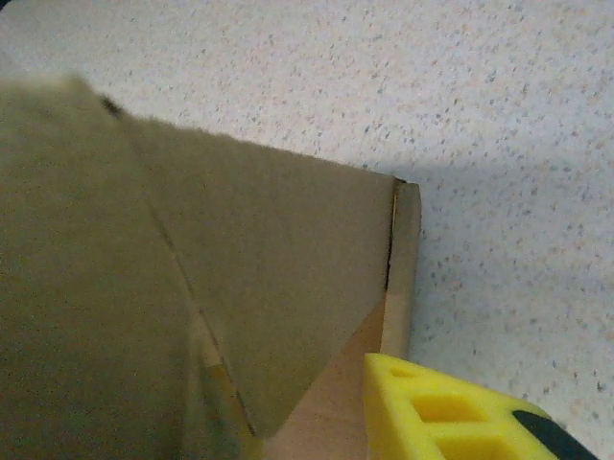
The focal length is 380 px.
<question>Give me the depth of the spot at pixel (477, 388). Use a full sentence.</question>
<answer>The range from the camera to the spot at pixel (477, 388) is 0.071 meters.</answer>
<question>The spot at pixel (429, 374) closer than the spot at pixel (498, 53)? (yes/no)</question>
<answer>yes</answer>
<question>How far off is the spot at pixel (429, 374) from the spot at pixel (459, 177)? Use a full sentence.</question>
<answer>A straight line from the spot at pixel (459, 177) to the spot at pixel (429, 374) would be 0.171 meters long.</answer>
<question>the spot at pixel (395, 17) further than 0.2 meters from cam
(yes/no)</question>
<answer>yes</answer>
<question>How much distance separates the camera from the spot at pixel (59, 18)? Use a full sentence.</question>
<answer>The depth at the spot at pixel (59, 18) is 0.560 meters.</answer>
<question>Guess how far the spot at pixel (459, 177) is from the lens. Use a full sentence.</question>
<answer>The spot at pixel (459, 177) lies at roughly 0.223 meters from the camera.</answer>
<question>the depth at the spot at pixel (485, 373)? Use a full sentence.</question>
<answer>In this image, the depth of the spot at pixel (485, 373) is roughly 0.173 meters.</answer>
